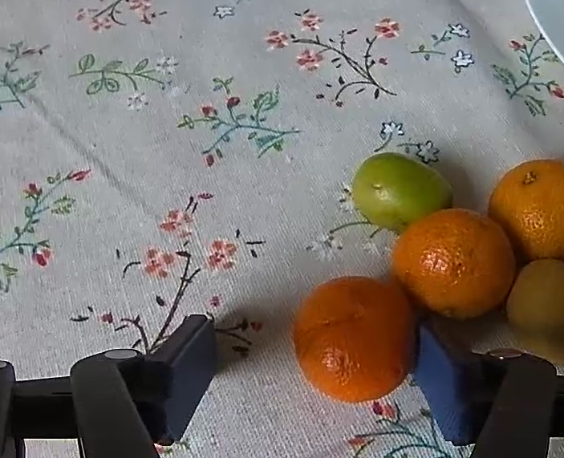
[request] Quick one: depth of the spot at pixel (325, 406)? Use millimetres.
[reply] 159
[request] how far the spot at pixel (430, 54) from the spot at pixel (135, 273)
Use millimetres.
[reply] 140
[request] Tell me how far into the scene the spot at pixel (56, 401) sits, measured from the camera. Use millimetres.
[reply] 94
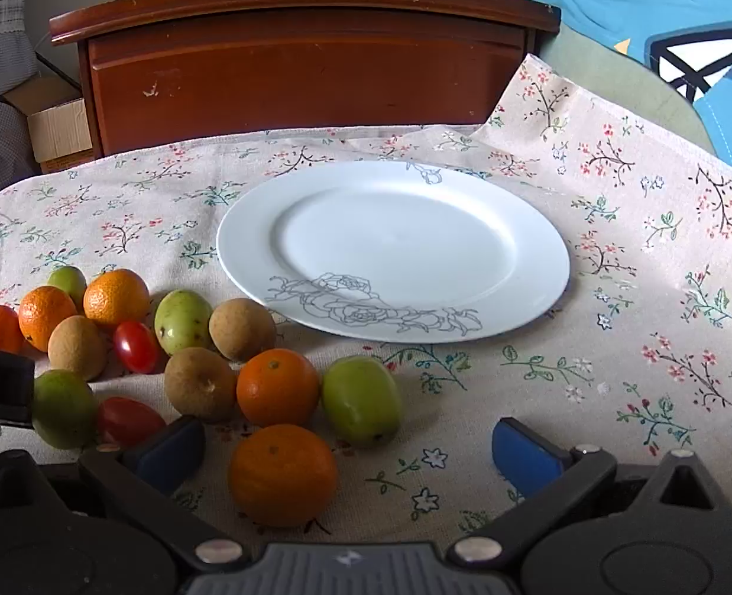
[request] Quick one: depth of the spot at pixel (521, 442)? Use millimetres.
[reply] 113
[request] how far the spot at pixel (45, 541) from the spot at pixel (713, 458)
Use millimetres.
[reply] 222
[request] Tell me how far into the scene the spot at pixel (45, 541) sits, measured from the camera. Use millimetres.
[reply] 46
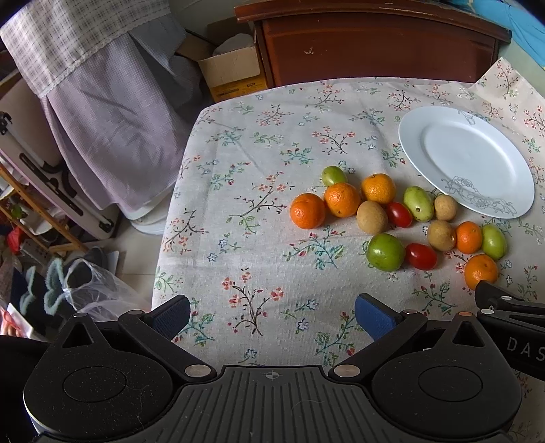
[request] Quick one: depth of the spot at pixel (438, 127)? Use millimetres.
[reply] 272
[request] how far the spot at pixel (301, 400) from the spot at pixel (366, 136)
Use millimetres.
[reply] 305
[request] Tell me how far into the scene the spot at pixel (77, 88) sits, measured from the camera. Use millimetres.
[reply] 316
